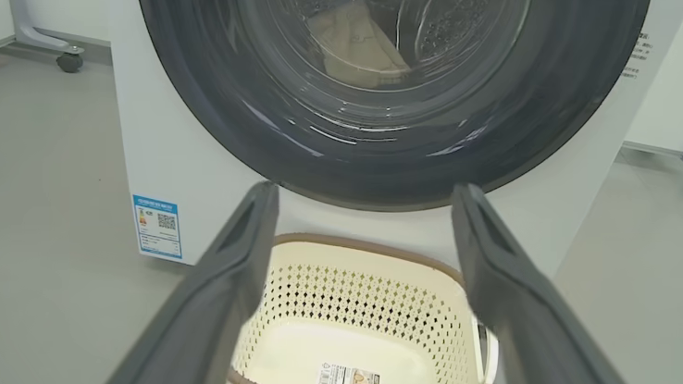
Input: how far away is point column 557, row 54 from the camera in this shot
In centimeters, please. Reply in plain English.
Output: Point column 557, row 54 appears at a camera distance of 39.7 cm.
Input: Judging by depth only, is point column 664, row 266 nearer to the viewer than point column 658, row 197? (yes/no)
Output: Yes
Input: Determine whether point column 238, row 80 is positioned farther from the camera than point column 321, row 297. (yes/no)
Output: No
